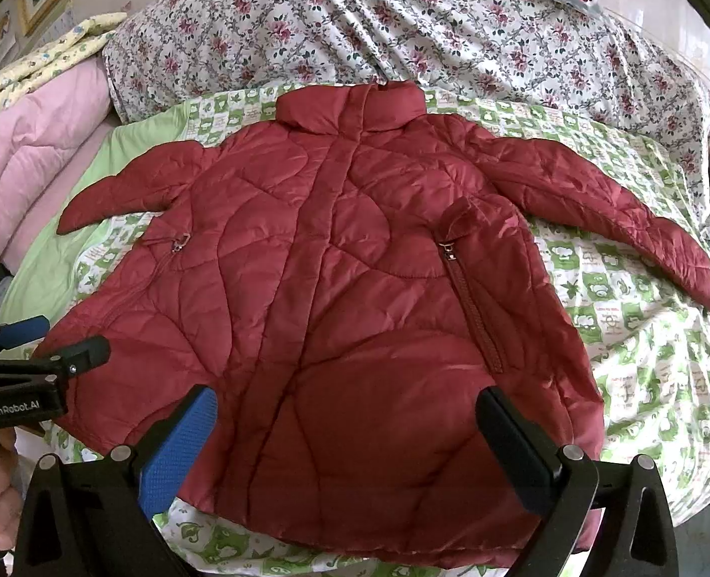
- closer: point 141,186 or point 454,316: Point 454,316.
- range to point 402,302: 24.9 centimeters.
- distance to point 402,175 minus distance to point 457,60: -11.1 centimeters.
